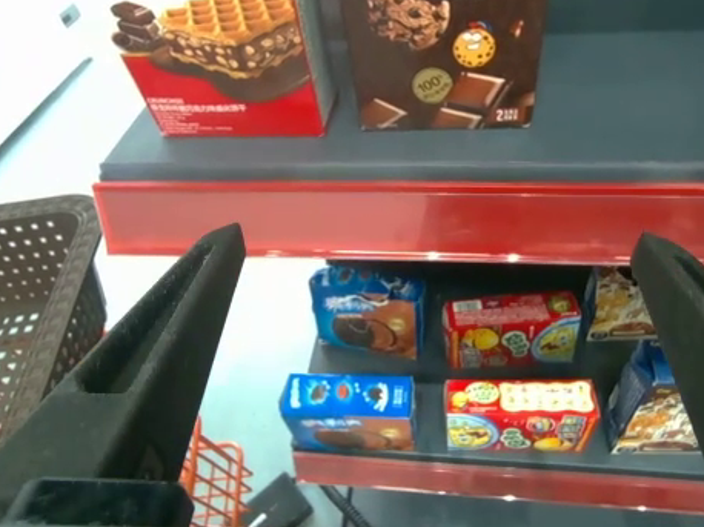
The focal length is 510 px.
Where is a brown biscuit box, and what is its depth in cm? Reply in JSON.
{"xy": [444, 45], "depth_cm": 23.2}
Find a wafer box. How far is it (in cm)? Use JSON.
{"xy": [222, 48], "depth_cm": 24.2}
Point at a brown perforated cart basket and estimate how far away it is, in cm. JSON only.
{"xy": [3, 286], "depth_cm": 37.6}
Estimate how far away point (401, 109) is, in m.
0.258
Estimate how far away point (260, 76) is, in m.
0.250
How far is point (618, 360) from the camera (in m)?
0.607
